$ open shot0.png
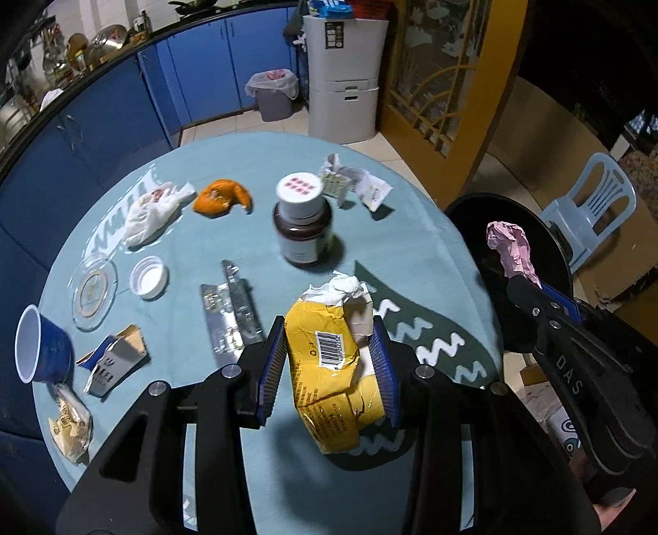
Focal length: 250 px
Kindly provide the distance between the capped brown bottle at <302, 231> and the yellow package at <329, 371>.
9.7 centimetres
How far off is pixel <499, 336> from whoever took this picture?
17.5 centimetres
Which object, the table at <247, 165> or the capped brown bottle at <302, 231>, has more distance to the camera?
the table
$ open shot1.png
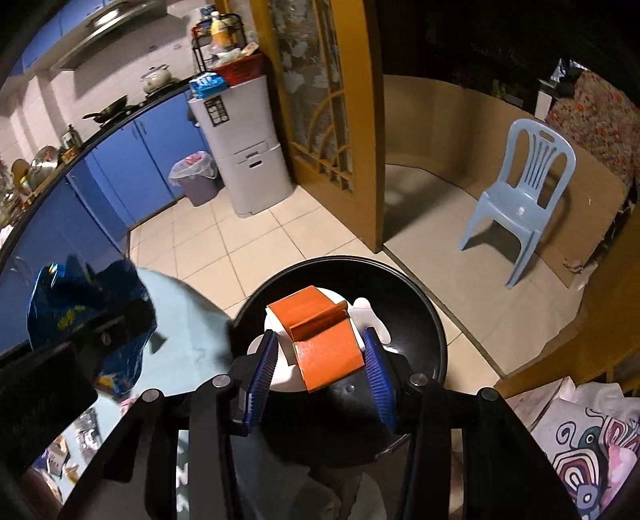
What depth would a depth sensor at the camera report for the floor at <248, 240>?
117.5 centimetres
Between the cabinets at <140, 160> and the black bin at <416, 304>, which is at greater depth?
the cabinets
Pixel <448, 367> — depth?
67.4 centimetres
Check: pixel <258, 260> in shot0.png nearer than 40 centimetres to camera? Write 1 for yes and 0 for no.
1
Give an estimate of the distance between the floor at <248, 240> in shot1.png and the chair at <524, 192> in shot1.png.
128.0 centimetres
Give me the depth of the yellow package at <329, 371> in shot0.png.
10.1 centimetres
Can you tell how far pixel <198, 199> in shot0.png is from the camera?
22.6 centimetres
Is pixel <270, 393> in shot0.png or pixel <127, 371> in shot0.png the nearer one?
pixel <270, 393> in shot0.png
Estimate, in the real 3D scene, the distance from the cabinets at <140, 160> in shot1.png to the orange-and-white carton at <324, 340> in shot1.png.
178.9 centimetres
